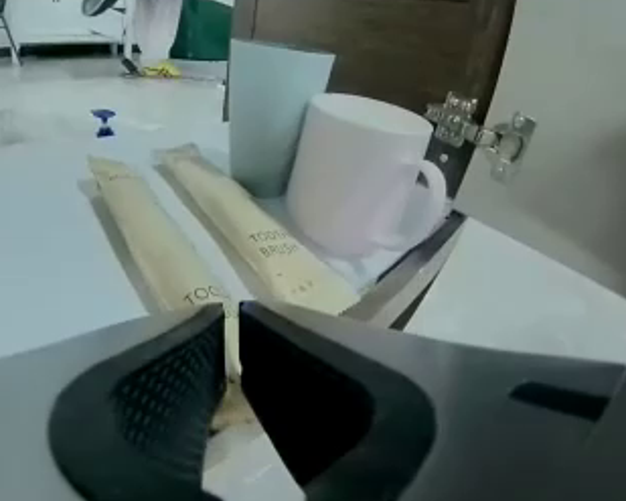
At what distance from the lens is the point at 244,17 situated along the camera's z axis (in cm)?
41.0

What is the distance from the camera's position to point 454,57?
25.9 centimetres

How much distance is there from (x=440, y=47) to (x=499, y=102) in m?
0.083

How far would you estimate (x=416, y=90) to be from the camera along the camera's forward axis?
299mm

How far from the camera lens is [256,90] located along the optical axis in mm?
180

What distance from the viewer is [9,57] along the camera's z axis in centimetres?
131.1

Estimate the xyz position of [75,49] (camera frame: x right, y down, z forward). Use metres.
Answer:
(-1.960, -1.617, 1.672)

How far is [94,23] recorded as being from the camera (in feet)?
4.783

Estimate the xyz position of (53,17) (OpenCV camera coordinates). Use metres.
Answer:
(-1.777, -1.563, 1.205)

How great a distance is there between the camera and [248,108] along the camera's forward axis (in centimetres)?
19.0

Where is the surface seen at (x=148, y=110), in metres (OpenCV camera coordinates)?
(-0.629, -0.527, 0.982)

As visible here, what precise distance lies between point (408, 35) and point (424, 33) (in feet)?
0.062

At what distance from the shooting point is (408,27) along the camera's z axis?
0.273 meters

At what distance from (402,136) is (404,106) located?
18.5 cm

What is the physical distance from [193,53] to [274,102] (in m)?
2.749

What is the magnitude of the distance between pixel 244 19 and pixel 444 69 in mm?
355

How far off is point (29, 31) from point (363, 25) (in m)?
2.457

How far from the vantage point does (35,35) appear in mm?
1190
